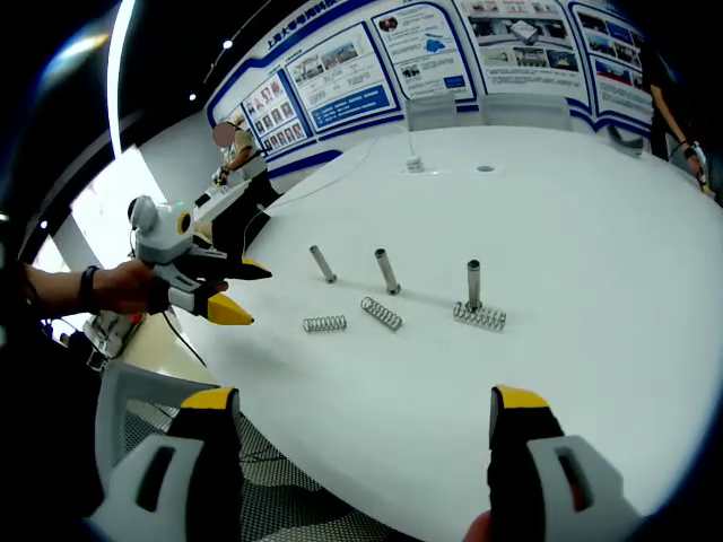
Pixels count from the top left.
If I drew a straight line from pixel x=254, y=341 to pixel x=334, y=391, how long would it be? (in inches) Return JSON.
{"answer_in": 6.0}

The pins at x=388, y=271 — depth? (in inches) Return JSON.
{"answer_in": 10.0}

